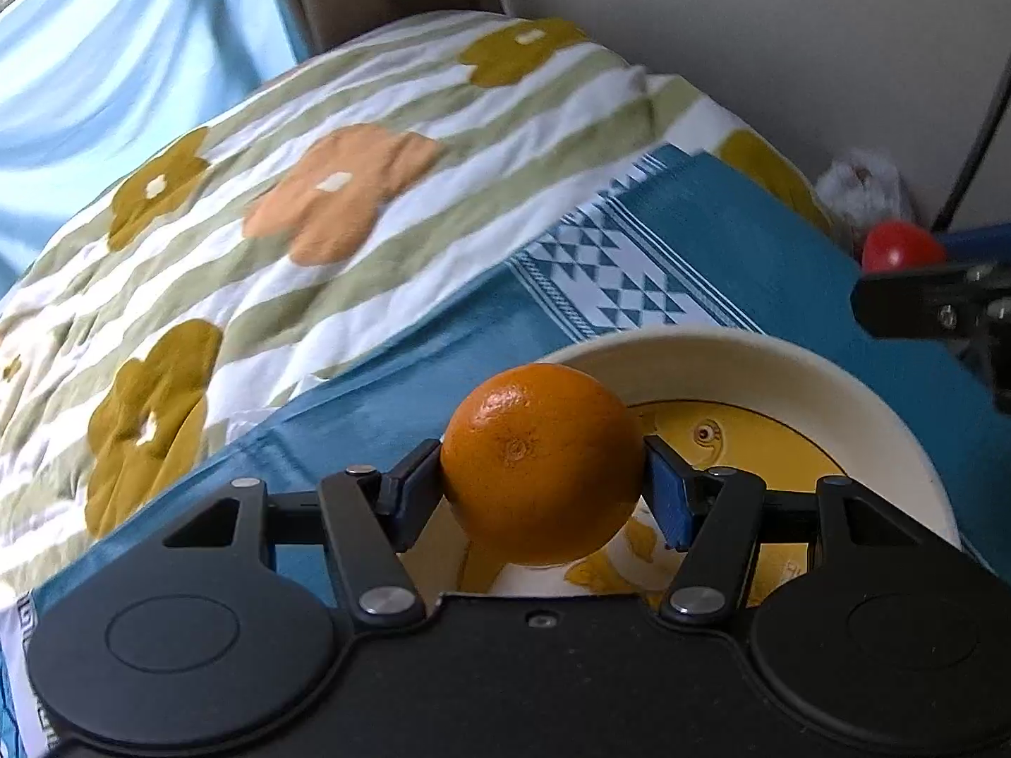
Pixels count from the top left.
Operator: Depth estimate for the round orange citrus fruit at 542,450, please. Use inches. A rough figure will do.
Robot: About 5 inches.
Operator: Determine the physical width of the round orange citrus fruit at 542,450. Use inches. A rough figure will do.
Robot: 2 inches wide.
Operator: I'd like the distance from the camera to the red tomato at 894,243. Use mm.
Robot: Looks like 123 millimeters.
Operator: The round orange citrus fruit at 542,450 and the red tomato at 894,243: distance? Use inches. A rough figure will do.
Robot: 4 inches
